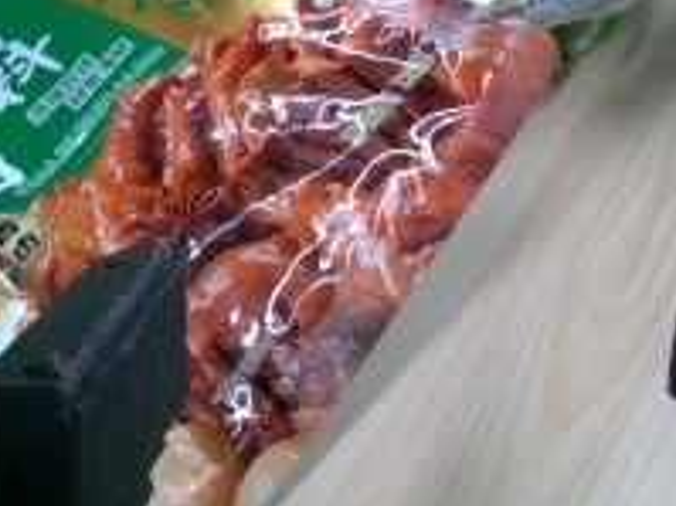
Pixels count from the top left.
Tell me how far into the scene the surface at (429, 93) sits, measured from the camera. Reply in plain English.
It's roughly 8.3 in from the lens.
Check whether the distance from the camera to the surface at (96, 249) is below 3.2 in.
No
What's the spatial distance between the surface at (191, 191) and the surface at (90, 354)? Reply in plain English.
Just about 5.1 in.
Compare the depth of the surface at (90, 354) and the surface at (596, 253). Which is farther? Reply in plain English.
The farther one is the surface at (596, 253).
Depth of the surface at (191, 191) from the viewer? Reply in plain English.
It's about 7.8 in away.
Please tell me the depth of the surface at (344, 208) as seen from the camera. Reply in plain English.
Its depth is about 7.6 in.
